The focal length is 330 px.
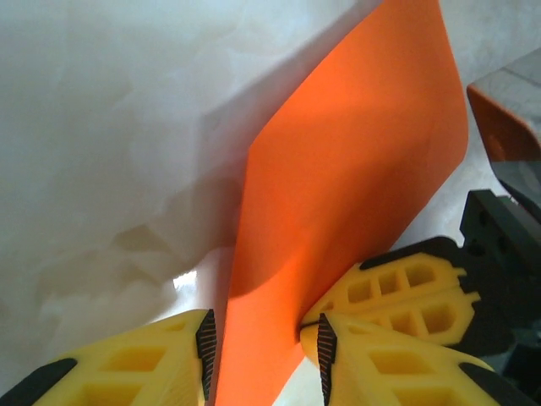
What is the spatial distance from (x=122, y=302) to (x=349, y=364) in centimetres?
6.2

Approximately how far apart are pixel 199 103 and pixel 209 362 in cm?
7.0

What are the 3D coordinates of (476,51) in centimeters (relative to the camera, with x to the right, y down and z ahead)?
(11.4, -8.3, 17.7)

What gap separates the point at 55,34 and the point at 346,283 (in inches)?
4.92

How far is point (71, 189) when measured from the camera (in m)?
0.078

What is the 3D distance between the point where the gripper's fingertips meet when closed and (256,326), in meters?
0.026

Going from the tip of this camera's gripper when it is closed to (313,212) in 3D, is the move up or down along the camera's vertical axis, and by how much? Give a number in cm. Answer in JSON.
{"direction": "up", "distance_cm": 3.2}

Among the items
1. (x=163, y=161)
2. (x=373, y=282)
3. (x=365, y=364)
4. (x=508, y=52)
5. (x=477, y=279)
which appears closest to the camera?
(x=365, y=364)

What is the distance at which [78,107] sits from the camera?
74 millimetres

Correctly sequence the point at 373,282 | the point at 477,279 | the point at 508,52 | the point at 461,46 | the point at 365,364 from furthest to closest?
the point at 508,52, the point at 461,46, the point at 373,282, the point at 477,279, the point at 365,364

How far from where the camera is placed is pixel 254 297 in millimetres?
113

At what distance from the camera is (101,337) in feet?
0.296

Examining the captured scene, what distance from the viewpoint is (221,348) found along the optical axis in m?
0.116

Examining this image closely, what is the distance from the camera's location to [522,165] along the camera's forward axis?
90 mm

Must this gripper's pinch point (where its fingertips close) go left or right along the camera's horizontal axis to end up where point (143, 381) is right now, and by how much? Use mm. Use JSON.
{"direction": "left", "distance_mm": 22}

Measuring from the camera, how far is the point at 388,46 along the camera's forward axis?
129 mm

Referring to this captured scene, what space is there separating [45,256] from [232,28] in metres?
0.076

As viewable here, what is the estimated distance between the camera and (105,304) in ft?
0.291

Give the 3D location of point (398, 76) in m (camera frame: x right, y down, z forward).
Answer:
(0.055, -0.053, 0.137)

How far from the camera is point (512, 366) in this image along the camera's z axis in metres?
0.106

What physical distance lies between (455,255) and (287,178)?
0.229ft

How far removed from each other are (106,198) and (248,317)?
0.062 meters

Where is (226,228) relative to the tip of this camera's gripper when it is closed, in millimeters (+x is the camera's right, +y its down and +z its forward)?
(-13, -27, 13)

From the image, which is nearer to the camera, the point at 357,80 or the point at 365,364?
the point at 365,364

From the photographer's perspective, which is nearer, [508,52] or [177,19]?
[177,19]

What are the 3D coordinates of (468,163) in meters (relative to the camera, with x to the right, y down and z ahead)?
(0.126, -0.026, 0.204)

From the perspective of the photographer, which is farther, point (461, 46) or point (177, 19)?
point (461, 46)
